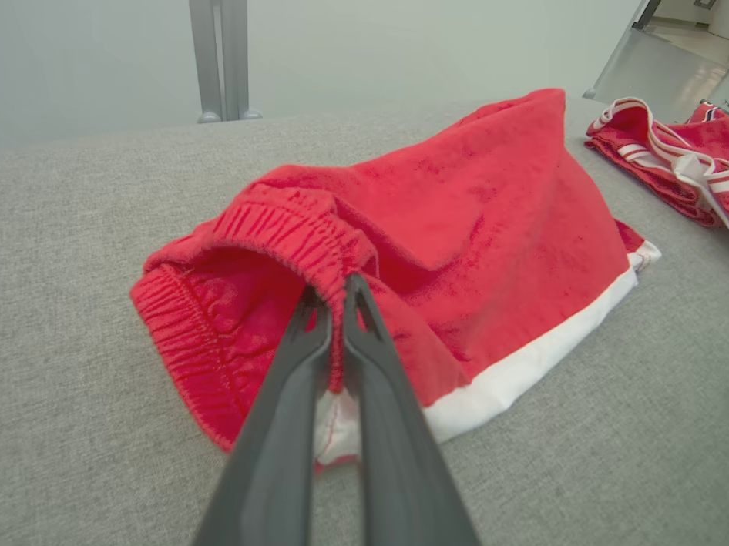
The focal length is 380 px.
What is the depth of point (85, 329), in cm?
17.1
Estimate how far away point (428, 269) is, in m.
0.151
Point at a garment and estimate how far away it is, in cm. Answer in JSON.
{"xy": [487, 245], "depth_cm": 17.8}
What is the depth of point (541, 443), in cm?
16.3
